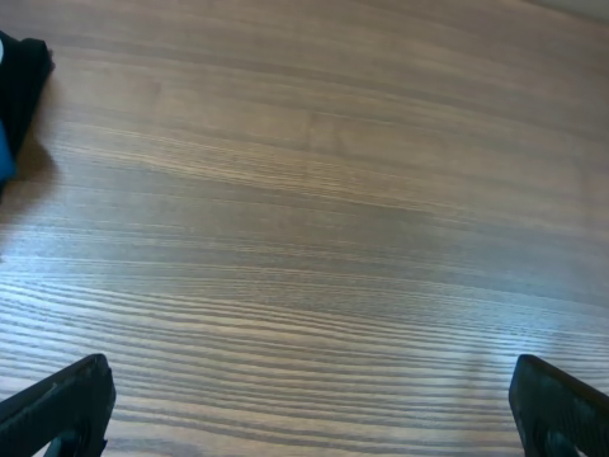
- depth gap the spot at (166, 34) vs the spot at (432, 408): 2.6 in.
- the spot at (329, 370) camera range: 14.9 in.
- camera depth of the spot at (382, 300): 16.2 in.
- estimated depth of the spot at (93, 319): 13.8 in.
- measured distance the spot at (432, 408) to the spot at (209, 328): 8.8 in.
